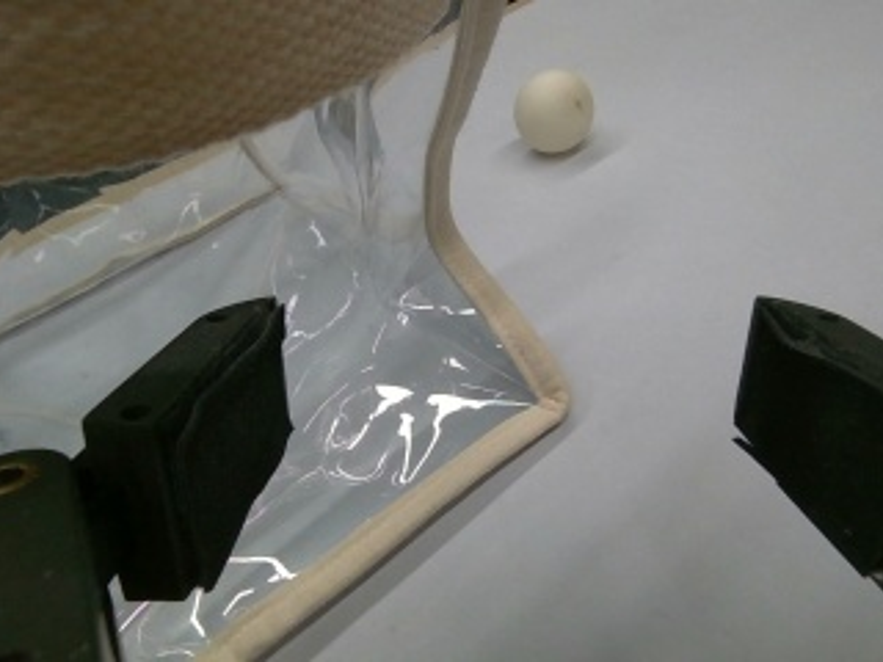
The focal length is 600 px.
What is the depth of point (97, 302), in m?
0.299
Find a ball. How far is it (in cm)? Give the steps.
Position in the image: (556, 114)
Endpoints: (554, 70), (554, 155)
Span in the image = 155 - 70 = 85 px
Actual span ~ 4.0 cm
Depth = focal length * actual span / span in the image = 600 * 4.0 / 85 = 28.2 cm
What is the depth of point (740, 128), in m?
0.298
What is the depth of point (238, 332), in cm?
8.8
